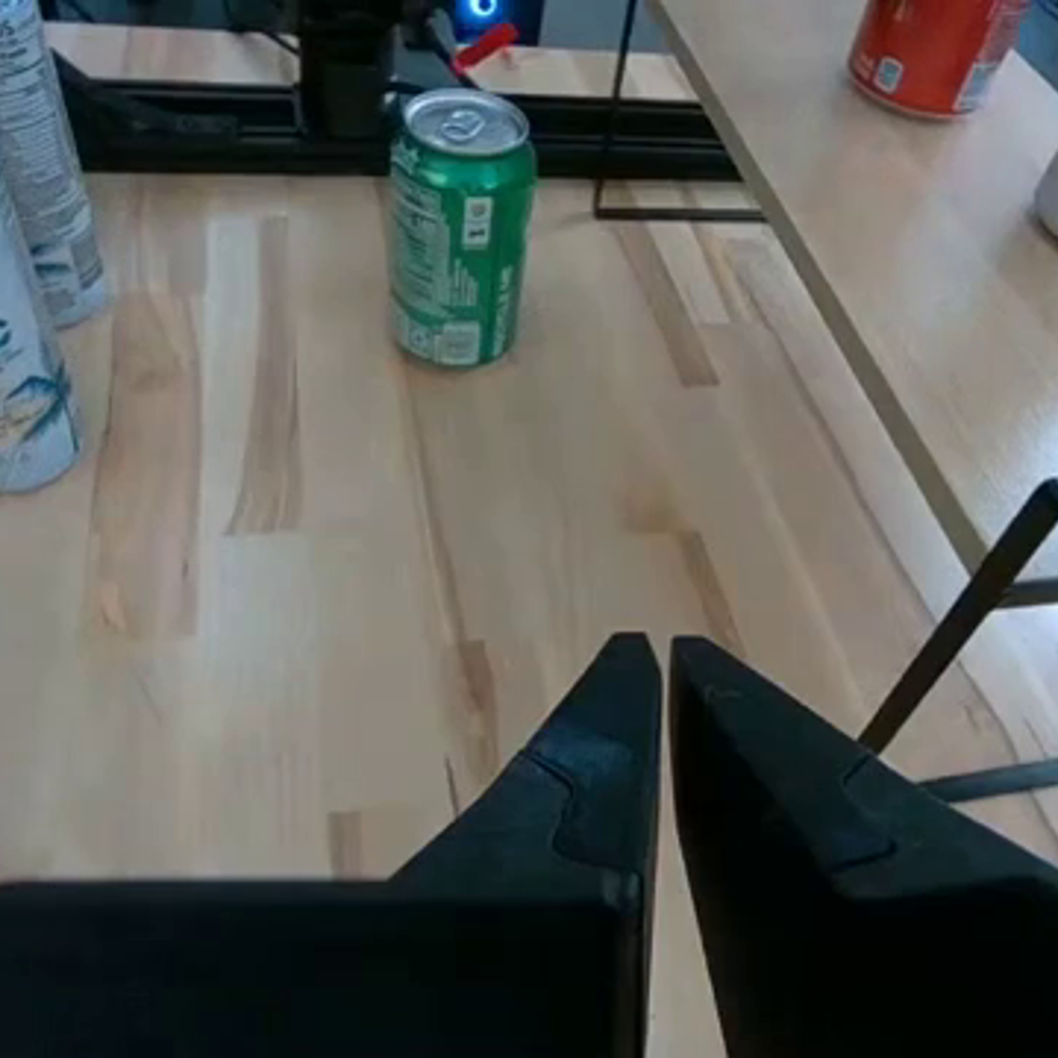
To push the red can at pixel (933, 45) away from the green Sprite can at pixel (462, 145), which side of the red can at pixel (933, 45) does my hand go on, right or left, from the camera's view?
Left
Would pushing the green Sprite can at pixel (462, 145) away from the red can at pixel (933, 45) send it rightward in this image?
No
